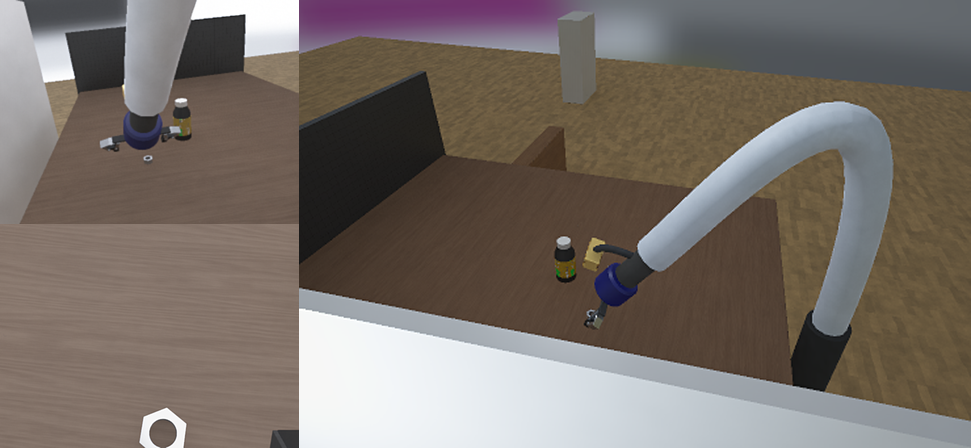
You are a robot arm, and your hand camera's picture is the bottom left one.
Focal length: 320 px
what's the real distance the nut @ (x=168, y=417) to the spot at pixel (x=197, y=401)
[inches]
0.8 inches
what's the real distance the spot at pixel (x=220, y=238) to the spot at pixel (x=25, y=279)
[inches]
4.5 inches
what's the real distance the spot at pixel (x=69, y=308) to the spot at pixel (x=123, y=354)
[inches]
1.6 inches
what's the real distance the spot at pixel (x=20, y=409) to the spot at pixel (x=23, y=424)
[inches]
0.3 inches
